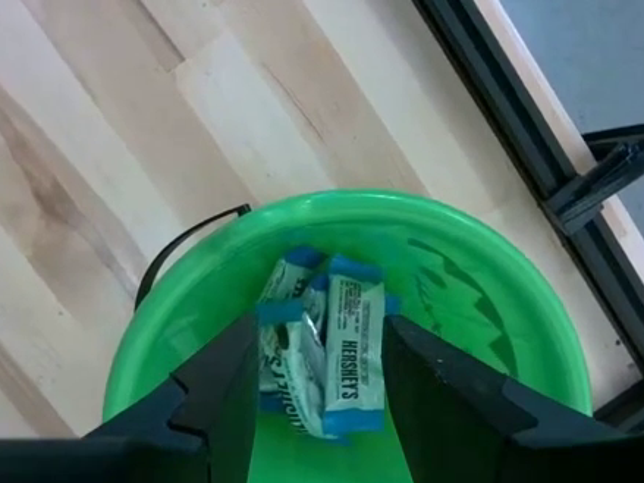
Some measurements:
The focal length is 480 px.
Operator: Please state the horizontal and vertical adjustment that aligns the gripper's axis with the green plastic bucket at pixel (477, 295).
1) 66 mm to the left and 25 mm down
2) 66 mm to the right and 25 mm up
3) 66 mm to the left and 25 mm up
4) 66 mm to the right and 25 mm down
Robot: 4
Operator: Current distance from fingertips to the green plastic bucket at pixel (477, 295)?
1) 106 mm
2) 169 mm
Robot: 1
